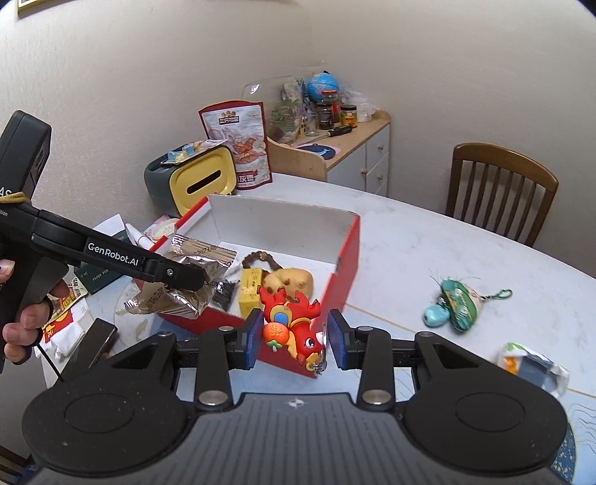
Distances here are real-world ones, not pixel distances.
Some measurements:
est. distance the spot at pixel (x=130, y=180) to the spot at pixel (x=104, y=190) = 7.6 cm
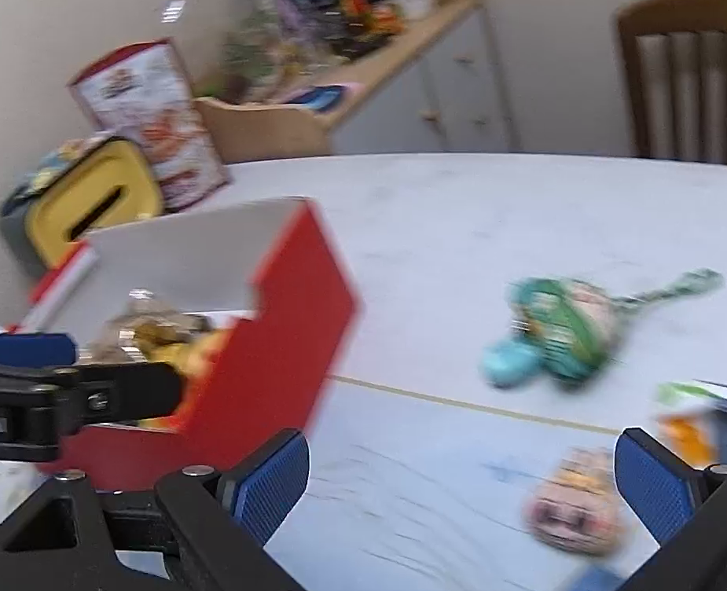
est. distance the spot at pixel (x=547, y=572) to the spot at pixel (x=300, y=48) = 95.3 cm
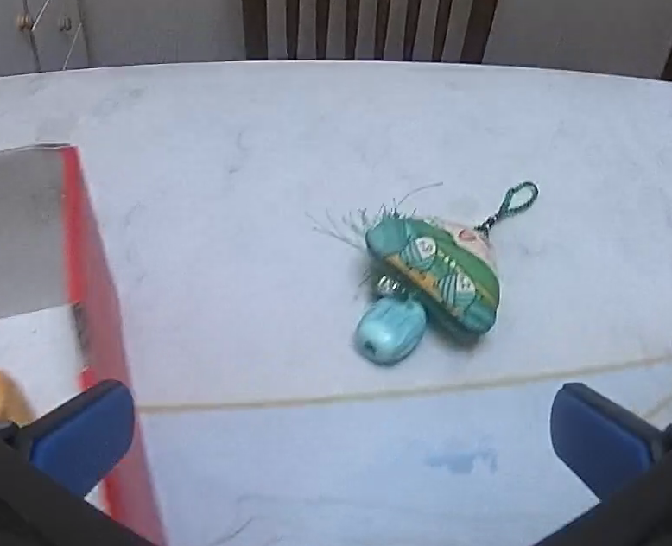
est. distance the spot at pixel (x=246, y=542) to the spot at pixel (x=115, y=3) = 104.9 cm
